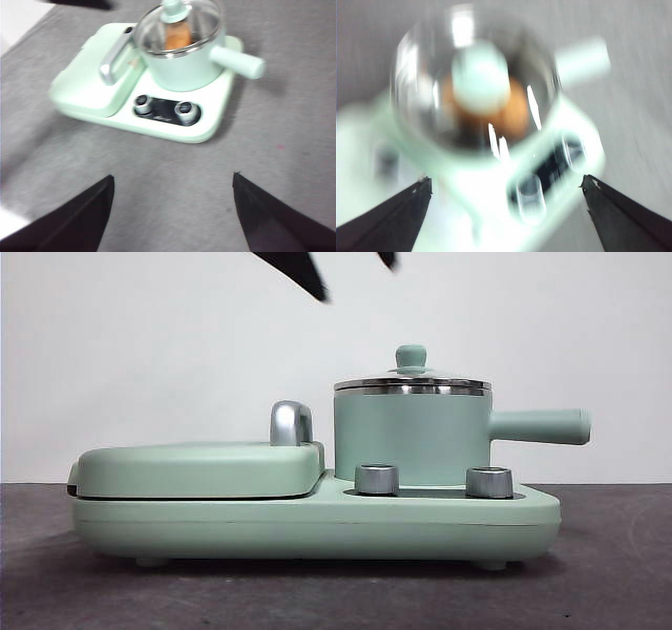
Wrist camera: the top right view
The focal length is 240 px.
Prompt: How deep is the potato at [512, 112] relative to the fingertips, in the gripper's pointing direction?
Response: Approximately 119 mm.

